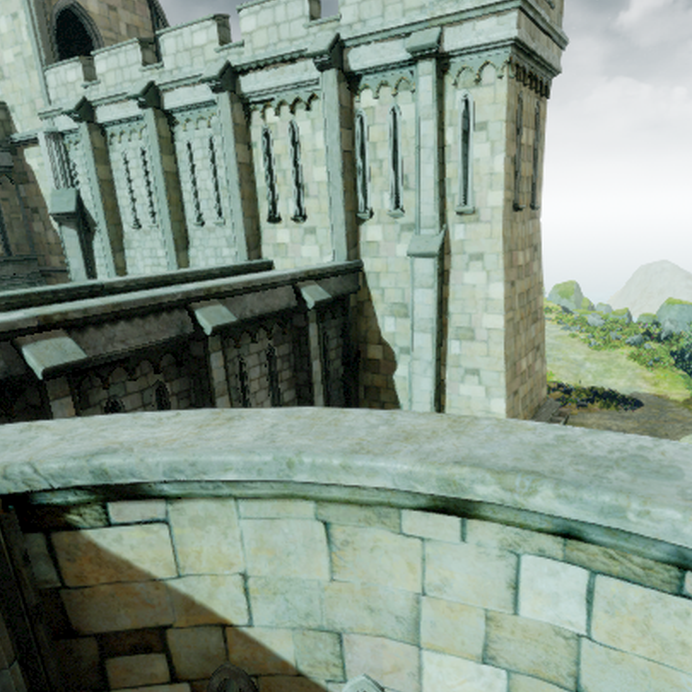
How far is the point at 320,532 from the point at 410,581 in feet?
2.01

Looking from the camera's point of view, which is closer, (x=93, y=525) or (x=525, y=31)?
(x=93, y=525)

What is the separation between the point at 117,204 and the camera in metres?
21.0

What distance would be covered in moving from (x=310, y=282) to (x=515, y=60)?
22.1 ft

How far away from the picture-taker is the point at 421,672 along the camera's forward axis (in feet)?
10.5

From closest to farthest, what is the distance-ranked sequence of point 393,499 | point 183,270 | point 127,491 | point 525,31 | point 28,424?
point 393,499 < point 127,491 < point 28,424 < point 525,31 < point 183,270

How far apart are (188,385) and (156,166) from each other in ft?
33.7

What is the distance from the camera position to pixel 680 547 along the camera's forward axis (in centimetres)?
222

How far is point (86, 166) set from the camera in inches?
806

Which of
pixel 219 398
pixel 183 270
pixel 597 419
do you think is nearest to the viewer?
pixel 219 398

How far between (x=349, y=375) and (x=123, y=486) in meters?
12.6

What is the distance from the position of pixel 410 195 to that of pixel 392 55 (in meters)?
3.15

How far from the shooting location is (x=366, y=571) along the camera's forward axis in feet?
10.4

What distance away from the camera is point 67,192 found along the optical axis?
2185cm

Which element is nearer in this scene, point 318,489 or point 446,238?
point 318,489

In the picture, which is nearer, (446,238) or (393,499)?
(393,499)

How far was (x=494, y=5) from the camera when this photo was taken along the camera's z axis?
12286 millimetres

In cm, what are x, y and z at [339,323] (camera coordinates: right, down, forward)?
(-16, -56, 1552)

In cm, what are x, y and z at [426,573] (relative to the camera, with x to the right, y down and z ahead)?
(47, 132, 302)

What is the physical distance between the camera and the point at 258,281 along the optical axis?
1218cm

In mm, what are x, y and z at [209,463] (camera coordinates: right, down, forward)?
(-766, 675, 3065)

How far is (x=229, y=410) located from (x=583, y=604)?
2.48 metres

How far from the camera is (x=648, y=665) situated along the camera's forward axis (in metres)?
2.48
